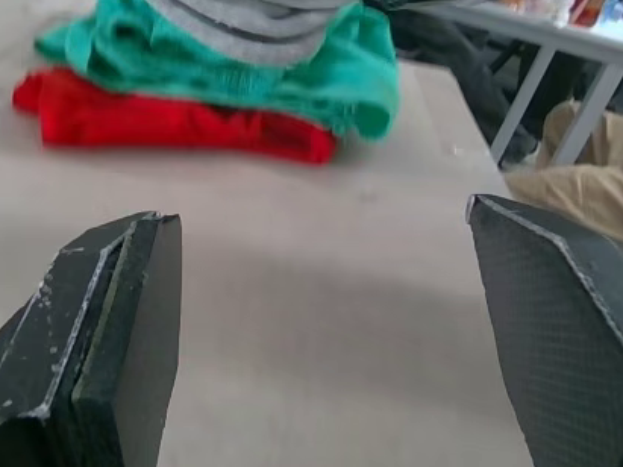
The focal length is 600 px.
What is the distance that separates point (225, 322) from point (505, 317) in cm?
16.9

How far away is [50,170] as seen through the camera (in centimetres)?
30.0

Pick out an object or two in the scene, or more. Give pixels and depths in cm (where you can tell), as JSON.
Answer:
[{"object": "shorts", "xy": [232, 61]}, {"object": "t-shirt", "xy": [170, 120], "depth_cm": 33.2}]

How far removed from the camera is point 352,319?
27.0cm

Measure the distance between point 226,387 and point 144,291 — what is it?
0.160 m

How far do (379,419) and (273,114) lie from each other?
20.2 cm

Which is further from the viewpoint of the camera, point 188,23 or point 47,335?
point 188,23

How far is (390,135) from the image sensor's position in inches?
17.64

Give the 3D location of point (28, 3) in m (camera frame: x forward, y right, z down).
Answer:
(0.481, -0.241, -0.195)

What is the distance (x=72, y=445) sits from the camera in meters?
0.057

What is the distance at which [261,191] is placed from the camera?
0.337m

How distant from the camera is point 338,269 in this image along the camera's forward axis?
0.296 m

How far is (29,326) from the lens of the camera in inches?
2.49

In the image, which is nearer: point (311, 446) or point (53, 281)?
point (53, 281)

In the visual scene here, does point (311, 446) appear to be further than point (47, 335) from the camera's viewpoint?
Yes

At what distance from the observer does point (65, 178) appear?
11.78 inches

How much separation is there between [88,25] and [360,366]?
301mm

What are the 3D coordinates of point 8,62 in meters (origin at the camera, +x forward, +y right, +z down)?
(0.380, -0.203, -0.114)
